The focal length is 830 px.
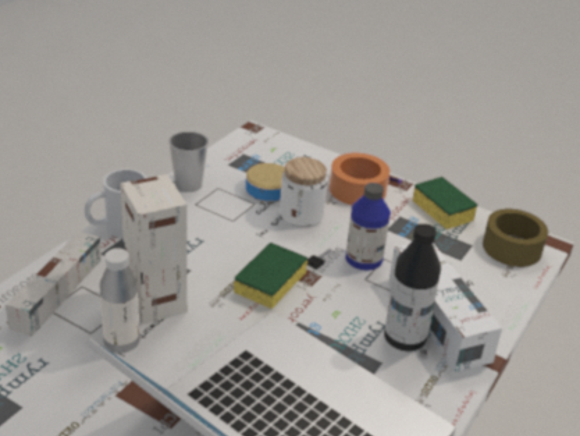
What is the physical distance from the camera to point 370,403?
1.10 metres

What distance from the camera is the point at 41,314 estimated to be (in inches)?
46.53

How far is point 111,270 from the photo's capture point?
3.580 ft

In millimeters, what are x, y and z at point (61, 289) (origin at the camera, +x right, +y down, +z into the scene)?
(-331, 103, 1221)

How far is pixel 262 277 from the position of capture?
126.0 cm

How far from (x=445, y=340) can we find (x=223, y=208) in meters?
0.48

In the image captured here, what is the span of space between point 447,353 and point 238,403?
308mm

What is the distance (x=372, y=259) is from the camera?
1.33 metres

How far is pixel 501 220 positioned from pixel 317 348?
1.468 ft

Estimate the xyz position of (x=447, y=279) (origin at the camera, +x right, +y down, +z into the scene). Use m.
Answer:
(0.233, 0.091, 1.228)

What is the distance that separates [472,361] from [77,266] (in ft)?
1.94

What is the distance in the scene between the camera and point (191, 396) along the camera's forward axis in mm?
1087

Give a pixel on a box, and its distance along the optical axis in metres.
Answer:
(53,283), 1.198 metres

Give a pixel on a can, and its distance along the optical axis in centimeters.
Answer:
(264, 181), 147.0 centimeters

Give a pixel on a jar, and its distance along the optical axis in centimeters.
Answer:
(303, 191), 137.8 centimeters

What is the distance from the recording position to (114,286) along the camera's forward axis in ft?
3.60

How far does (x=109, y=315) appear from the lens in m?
1.12
